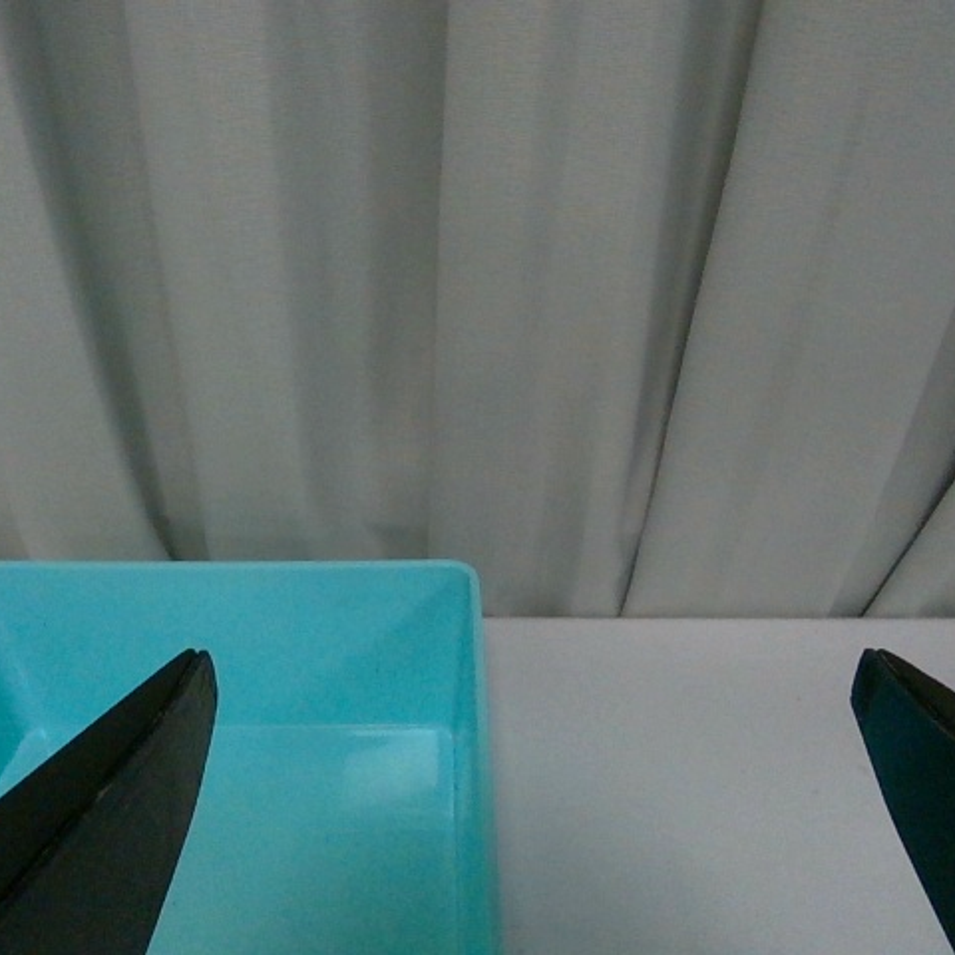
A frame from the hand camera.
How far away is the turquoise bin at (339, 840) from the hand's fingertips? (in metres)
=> 0.308 meters
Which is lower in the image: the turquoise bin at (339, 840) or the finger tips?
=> the turquoise bin at (339, 840)
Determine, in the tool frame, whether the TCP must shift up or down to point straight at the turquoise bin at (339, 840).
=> down
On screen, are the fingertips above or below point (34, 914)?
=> above
